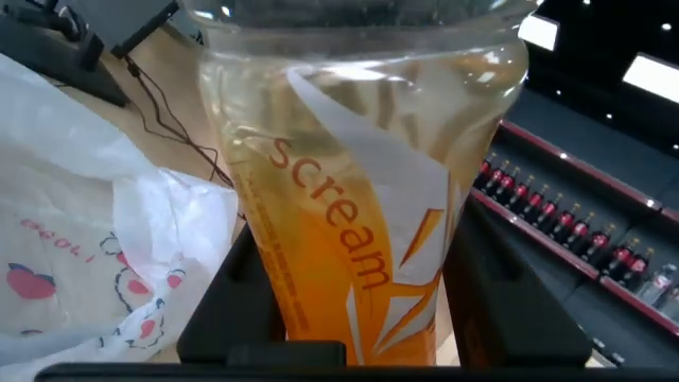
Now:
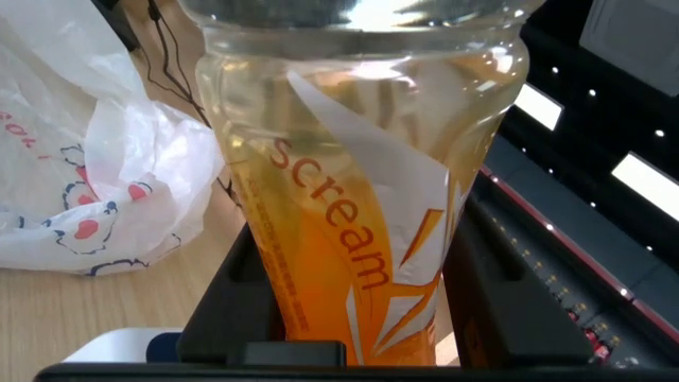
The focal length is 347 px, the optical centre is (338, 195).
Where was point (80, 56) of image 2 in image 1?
[87, 152]
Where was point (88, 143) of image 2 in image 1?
[118, 228]
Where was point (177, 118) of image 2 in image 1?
[186, 184]
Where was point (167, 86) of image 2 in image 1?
[164, 134]
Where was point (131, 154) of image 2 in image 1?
[155, 227]
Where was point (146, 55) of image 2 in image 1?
[138, 107]
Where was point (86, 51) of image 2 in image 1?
[91, 146]
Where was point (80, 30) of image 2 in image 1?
[81, 131]
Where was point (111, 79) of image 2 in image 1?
[119, 161]
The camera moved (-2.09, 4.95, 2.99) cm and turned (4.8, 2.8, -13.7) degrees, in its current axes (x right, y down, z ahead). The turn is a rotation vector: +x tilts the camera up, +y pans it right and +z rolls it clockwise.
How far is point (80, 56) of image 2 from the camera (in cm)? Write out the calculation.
In image 1: (87, 152)
Lens distortion: small
With the camera's turn undone = (87, 152) rotated by (-4.8, -2.8, 13.7) degrees = (79, 119)
Parallax in y = 119 − 56 = 63 px
Pixels from centre = 119 − 195 = -76 px
Depth = (focal length × move down − pixels from centre × move ahead) / parallax = (347 × 4.95 − (-76) × 2.99) / 63 = (1717.65 − (-227.24)) / 63 = 1944.89 / 63 = 30.9 cm
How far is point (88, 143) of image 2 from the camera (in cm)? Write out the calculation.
In image 1: (118, 228)
Lens distortion: small
With the camera's turn undone = (118, 228) rotated by (-4.8, -2.8, 13.7) degrees = (87, 201)
Parallax in y = 201 − 143 = 58 px
Pixels from centre = 201 − 195 = 6 px
Depth = (focal length × move down − pixels from centre × move ahead) / parallax = (347 × 4.95 − 6 × 2.99) / 58 = (1717.65 − 17.94) / 58 = 1699.71 / 58 = 29.3 cm
